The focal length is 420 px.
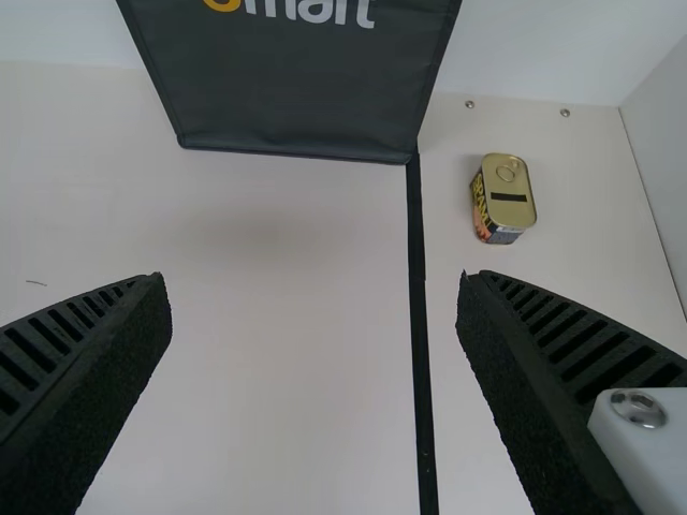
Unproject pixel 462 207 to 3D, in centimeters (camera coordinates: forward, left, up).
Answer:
(51.7, -14.4, 6.1)

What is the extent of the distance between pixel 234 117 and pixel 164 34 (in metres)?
0.114

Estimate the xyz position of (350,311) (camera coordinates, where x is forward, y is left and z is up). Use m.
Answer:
(0.451, -0.006, -0.058)

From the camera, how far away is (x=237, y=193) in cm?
50.3

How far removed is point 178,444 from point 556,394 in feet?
1.295

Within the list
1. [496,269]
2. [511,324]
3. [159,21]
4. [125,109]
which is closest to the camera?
[511,324]

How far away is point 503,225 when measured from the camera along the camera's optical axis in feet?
1.496

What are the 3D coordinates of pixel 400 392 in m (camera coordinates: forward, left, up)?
(0.419, -0.056, -0.134)

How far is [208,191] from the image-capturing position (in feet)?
1.642

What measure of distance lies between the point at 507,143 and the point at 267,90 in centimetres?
32.6

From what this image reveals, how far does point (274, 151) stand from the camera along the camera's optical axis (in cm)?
52.4

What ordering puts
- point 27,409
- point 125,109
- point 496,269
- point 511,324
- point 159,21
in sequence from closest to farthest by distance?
1. point 27,409
2. point 511,324
3. point 159,21
4. point 496,269
5. point 125,109

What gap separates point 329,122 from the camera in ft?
1.582

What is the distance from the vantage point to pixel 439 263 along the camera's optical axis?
482mm

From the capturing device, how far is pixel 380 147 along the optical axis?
1.695ft

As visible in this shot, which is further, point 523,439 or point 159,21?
point 159,21

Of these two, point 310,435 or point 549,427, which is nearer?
point 549,427

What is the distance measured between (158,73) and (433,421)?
44.3cm

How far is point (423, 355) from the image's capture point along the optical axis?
0.436 metres

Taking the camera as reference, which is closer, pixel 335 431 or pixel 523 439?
pixel 523 439

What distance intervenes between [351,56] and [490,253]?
10.45 inches

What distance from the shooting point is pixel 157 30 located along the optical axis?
0.380 m

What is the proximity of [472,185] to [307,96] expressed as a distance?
0.738 feet
